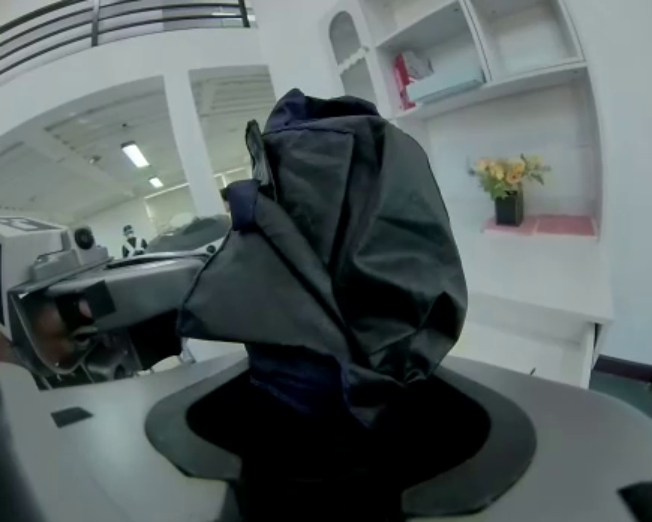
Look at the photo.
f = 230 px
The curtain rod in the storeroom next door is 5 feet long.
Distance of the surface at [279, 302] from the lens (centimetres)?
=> 7.5 centimeters
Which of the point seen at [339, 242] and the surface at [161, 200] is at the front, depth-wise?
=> the point seen at [339, 242]
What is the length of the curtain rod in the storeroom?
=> The curtain rod in the storeroom is 5 feet long.
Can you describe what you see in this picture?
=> A piece of dark fabric hangs bunched up above a grey surface in a bright white room, with shelves holding a few items on the right and robotic-looking equipment on the left.
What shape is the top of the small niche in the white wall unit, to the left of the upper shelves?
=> Its top is rounded into an arch.
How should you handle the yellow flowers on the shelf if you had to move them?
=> Hold them by their dark pot and keep it upright, so the blooms aren't crushed.
